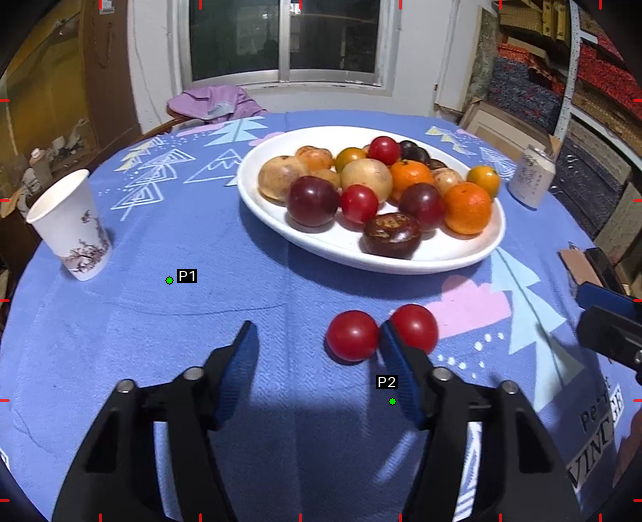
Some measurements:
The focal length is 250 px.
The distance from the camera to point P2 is 0.112 m.
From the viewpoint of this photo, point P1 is 0.158 m away.
